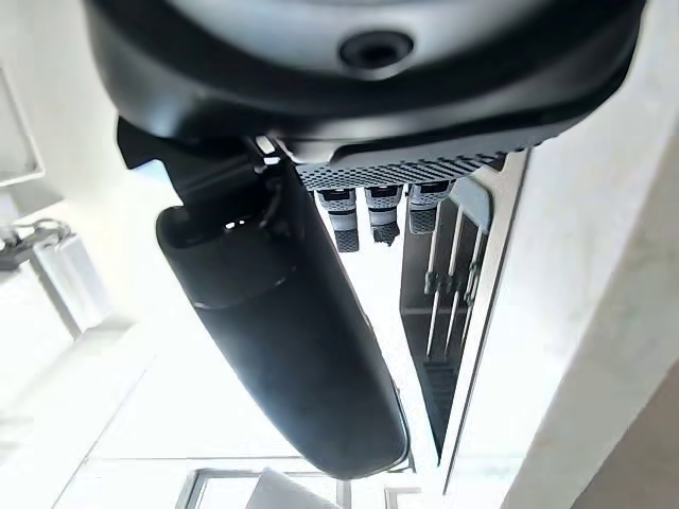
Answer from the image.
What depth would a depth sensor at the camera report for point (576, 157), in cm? 16.6
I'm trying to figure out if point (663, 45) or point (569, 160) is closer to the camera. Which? point (663, 45)
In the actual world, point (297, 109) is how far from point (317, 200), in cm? 9.7
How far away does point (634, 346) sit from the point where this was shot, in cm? 16.4
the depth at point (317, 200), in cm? 14.5
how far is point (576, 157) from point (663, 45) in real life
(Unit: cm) 5.7
